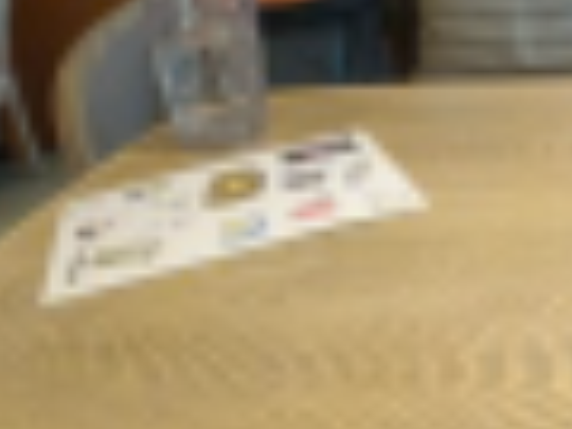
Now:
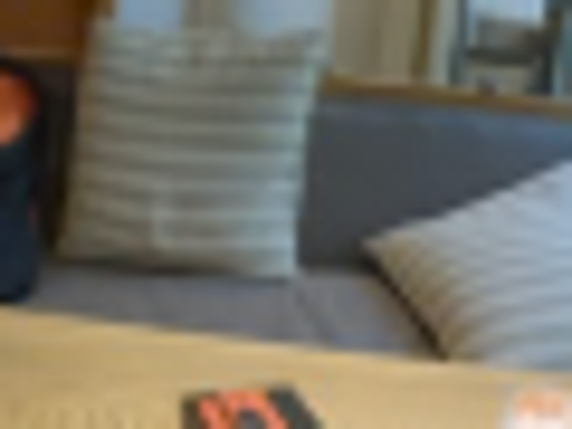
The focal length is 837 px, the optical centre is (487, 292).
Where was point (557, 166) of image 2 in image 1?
out of view
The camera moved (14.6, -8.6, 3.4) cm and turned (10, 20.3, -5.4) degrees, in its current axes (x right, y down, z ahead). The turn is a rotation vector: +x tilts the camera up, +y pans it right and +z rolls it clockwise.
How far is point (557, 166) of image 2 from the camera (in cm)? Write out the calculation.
In image 1: out of view, so can't triangulate
Depth by eye ≈ 155.4 cm
